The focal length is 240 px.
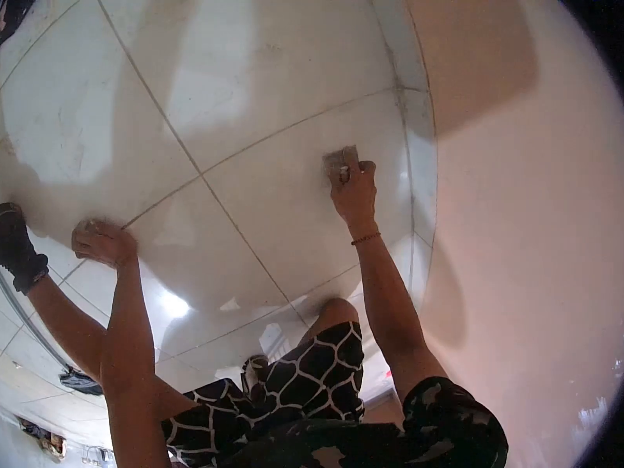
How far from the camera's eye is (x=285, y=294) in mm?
593

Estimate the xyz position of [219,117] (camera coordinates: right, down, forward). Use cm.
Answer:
(-13.1, -17.6, 30.7)

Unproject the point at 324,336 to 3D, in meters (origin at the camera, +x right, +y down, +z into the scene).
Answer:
(0.036, 0.252, 0.558)

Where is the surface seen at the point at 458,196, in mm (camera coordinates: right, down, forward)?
(294, -75, 412)

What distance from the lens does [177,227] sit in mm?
553

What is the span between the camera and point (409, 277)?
32.45 inches

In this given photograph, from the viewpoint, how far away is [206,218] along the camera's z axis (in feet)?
1.810

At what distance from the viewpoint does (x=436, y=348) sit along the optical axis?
0.814 metres

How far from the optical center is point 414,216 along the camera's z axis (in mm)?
620

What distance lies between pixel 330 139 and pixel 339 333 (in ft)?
1.455

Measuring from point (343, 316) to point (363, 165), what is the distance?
39.2 centimetres

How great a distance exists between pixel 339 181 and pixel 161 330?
596 mm

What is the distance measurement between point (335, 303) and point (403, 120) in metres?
0.506

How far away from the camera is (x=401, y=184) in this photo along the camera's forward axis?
0.548m

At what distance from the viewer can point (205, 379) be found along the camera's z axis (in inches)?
26.10

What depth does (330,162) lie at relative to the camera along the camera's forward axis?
1.372 ft
